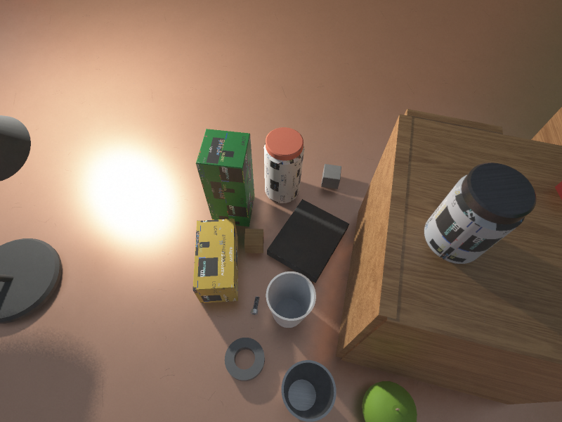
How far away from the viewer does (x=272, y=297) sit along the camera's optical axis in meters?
0.557

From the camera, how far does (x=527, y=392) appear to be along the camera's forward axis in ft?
1.460

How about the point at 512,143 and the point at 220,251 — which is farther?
the point at 220,251

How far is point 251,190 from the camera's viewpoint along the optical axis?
25.55 inches

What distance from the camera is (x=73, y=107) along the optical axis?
32.70 inches

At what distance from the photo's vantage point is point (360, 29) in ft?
3.335

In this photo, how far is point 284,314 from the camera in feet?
1.950

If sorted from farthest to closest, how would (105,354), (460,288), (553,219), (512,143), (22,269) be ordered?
(22,269) > (105,354) > (512,143) > (553,219) > (460,288)

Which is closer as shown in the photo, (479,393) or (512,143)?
(512,143)

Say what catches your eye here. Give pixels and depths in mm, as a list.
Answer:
- jar (479,212): 297 mm
- cube (253,240): 631 mm
- cup (290,298): 608 mm
- box (308,240): 646 mm

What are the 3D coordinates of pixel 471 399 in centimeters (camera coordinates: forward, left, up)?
(54.1, -29.1, -28.8)

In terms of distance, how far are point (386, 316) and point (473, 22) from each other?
3.536 feet

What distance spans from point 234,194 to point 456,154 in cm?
33.5

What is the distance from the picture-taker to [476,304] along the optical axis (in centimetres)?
34.9

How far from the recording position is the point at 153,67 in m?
0.911

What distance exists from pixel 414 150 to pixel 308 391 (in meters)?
0.384

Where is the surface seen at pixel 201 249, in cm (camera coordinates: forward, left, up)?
(57.7, 13.1, -6.3)

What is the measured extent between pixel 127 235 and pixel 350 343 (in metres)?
0.450
